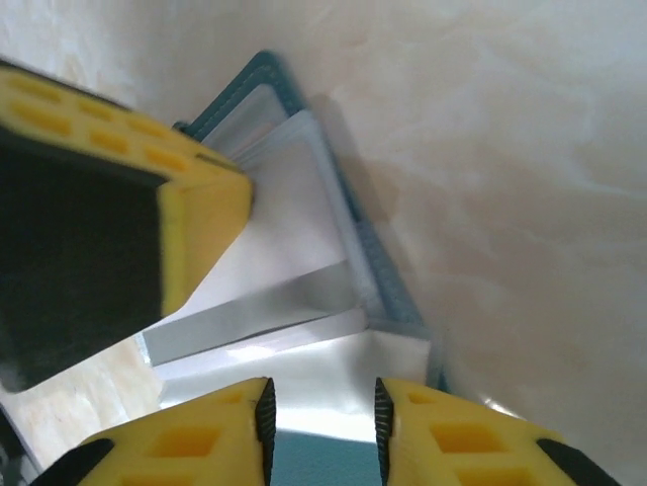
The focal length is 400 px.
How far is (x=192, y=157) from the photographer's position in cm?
10.1

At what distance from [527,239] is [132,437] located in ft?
0.28

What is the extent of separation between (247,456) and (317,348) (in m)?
0.04

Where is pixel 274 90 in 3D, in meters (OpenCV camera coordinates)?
(-0.015, -0.047, 0.119)

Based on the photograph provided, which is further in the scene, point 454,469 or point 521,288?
point 521,288

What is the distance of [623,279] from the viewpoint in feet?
0.26

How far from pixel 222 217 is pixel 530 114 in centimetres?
7.6

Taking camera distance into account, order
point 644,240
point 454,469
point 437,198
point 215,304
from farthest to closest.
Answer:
point 215,304 → point 437,198 → point 644,240 → point 454,469

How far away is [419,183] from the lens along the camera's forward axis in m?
0.10

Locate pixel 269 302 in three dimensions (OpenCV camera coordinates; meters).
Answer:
(-0.016, 0.017, 0.121)

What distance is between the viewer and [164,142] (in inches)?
3.93

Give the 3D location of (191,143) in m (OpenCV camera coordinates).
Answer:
(-0.037, -0.029, 0.111)

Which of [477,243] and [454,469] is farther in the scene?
[477,243]

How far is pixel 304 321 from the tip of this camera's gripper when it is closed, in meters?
0.03

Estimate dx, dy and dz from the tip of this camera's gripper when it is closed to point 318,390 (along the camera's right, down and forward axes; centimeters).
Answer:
(-0.2, 0.5, 2.0)

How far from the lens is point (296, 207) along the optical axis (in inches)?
4.55

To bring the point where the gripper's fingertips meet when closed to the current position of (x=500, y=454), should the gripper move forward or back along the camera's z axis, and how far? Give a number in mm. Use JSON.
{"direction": "back", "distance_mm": 34}

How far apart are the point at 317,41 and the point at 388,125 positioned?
0.03 meters

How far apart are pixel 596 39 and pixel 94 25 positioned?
18.0 centimetres

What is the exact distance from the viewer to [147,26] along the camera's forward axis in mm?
146

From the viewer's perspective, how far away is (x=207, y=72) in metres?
0.13

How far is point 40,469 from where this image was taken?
0.914 feet

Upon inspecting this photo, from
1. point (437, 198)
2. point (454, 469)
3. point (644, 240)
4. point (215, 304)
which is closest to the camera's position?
point (454, 469)

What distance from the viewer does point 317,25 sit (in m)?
0.11

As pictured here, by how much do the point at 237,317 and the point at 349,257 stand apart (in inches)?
1.78

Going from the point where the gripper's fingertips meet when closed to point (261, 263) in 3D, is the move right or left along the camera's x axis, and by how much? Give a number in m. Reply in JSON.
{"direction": "left", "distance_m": 0.020}
